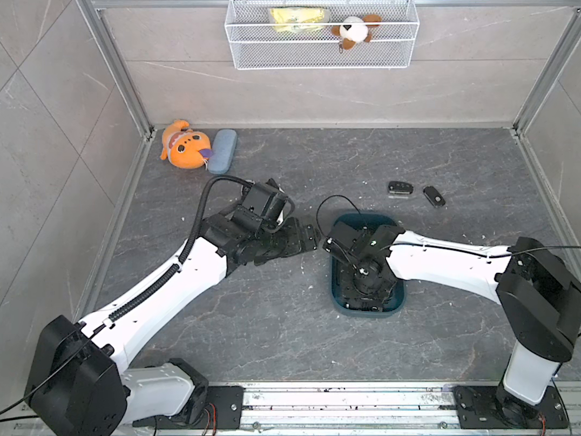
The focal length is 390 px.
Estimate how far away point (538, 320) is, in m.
0.455
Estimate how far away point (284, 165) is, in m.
1.142
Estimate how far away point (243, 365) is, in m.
0.804
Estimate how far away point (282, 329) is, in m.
0.849
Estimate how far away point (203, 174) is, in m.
1.118
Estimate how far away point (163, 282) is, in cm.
48.1
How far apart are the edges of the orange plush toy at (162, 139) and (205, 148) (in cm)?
12.7
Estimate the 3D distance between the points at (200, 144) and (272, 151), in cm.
21.0
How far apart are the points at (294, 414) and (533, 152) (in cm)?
101.2
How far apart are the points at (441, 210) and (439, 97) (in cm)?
35.6
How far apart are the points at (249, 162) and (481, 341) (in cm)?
73.1
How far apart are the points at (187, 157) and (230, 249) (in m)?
0.584
